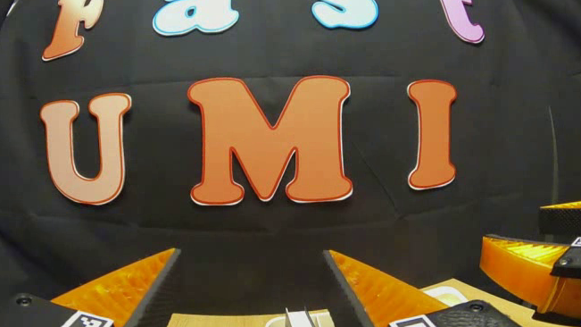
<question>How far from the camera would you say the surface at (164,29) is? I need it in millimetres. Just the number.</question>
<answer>616</answer>
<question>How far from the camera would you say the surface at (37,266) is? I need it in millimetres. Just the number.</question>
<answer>601</answer>
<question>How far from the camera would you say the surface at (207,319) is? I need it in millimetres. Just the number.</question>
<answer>665</answer>
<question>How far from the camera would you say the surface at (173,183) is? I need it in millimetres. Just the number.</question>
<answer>633</answer>
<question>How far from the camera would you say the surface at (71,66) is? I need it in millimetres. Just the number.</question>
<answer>587</answer>
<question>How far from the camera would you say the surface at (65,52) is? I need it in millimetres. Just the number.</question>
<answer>582</answer>
